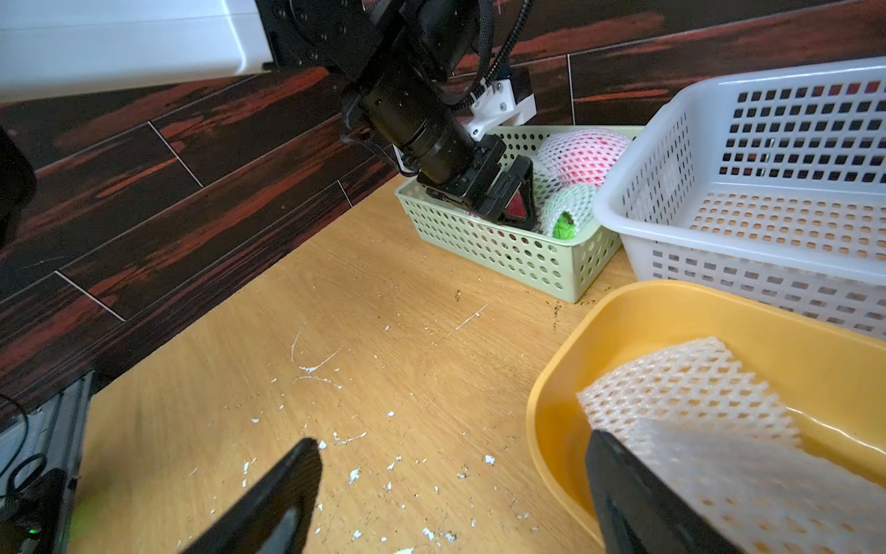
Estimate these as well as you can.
Aligning the TCP with the green basket at (503, 249) requires a shift to the right.
The yellow tray at (672, 306) sits 21 cm from the gripper's fingertips.
Along where the gripper points, the separation between its tips and the green basket at (503, 249) is 26 cm.
